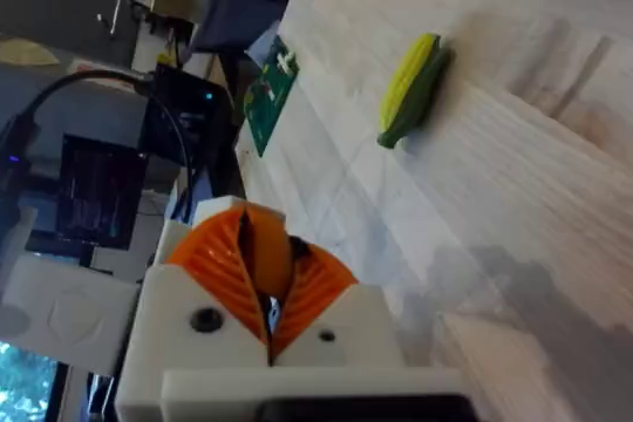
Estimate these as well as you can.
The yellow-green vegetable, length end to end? 0.091 m.
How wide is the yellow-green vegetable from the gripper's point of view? 0.037 m.
